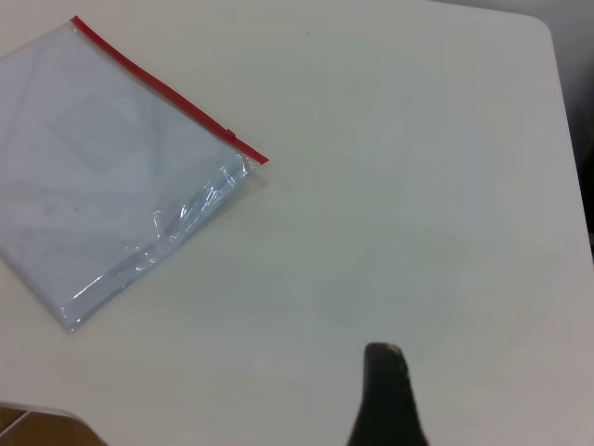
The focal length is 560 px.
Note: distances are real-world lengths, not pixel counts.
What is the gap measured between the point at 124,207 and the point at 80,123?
4.56 inches

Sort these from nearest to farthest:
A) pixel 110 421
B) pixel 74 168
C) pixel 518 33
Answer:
pixel 110 421 → pixel 74 168 → pixel 518 33

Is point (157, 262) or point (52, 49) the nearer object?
point (157, 262)

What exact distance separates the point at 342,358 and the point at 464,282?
0.136 meters

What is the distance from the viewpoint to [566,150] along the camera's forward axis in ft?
1.970

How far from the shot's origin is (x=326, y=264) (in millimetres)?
517

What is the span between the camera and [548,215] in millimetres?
557

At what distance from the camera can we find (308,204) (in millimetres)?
548

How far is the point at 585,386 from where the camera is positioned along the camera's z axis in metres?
0.473

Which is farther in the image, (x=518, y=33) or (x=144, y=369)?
(x=518, y=33)

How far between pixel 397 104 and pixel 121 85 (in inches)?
11.79

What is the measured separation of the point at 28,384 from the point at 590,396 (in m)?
0.456

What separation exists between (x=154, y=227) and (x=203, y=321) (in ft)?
0.346

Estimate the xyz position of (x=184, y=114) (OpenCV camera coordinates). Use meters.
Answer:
(-0.113, -0.119, 0.595)

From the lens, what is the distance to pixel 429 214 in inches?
21.66

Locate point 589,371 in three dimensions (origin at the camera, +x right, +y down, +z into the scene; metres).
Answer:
(0.251, 0.121, 0.481)

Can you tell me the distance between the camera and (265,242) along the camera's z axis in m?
0.525

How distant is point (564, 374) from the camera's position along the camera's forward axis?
1.568 feet

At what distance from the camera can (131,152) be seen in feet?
1.859

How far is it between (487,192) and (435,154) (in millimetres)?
65

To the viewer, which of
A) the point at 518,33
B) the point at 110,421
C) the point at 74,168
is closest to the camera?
the point at 110,421

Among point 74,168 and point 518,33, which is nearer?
point 74,168

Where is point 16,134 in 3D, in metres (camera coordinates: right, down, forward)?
(-0.275, -0.094, 0.570)
